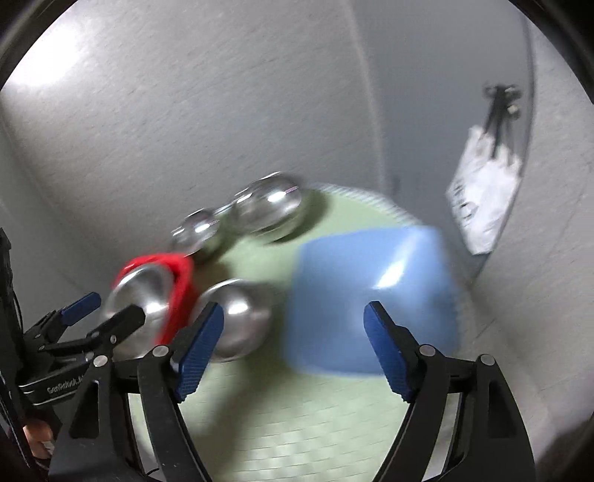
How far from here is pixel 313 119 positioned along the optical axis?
3.481ft

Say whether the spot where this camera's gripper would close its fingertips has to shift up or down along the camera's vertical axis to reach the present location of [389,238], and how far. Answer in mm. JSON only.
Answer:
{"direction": "up", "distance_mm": 45}

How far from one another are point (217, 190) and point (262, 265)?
35.29 inches

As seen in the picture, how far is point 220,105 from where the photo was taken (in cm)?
85.3

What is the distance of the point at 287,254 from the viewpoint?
0.363 meters

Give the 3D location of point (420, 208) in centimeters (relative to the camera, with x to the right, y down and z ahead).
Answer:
(81.5, -23.8, 128.8)

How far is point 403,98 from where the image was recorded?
86.7cm

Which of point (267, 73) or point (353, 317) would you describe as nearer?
point (353, 317)

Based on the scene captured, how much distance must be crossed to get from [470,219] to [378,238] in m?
0.697

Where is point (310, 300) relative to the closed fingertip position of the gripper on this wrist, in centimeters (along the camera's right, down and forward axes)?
(2.1, 3.0, 14.3)

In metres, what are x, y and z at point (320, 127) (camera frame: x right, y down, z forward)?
(0.148, -0.638, 1.105)

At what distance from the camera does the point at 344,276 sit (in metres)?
0.278

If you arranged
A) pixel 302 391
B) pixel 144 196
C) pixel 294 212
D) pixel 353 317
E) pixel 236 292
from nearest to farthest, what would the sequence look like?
1. pixel 302 391
2. pixel 353 317
3. pixel 236 292
4. pixel 294 212
5. pixel 144 196

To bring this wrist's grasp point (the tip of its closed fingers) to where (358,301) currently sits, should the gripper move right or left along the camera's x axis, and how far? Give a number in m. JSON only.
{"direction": "right", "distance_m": 0.080}

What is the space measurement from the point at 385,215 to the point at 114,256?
143.0 centimetres

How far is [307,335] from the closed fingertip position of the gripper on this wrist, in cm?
14.6

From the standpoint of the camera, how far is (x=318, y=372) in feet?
0.763

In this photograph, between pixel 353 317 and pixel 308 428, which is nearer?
pixel 308 428

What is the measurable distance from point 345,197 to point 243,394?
0.355m

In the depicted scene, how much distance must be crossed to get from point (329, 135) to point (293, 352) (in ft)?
3.881

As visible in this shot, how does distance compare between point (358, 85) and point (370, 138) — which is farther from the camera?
point (370, 138)

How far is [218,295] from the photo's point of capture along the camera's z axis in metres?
0.303

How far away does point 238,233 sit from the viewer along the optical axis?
17.17 inches

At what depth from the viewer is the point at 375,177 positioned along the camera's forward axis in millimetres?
1461

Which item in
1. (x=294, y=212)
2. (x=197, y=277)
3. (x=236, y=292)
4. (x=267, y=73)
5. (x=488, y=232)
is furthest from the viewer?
(x=267, y=73)

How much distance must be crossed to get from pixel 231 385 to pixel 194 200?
1050 millimetres

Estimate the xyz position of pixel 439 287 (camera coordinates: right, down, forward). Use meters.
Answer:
(0.166, 0.047, 0.217)
